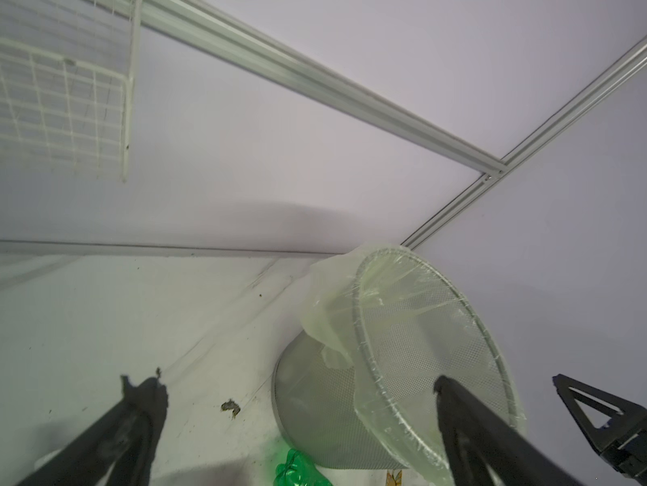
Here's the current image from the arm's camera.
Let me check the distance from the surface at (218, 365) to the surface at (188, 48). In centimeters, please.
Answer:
They're about 43.4 centimeters apart.
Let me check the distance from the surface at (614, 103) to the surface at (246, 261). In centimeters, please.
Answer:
They're about 81.4 centimeters apart.
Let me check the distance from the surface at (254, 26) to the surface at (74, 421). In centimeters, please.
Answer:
They're about 50.3 centimeters apart.
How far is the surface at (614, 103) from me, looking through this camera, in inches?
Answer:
Somewhere near 23.1 inches.
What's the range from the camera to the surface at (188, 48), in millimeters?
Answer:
287 millimeters or so.
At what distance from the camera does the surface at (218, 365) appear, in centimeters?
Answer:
Estimated at 46.0 centimeters.
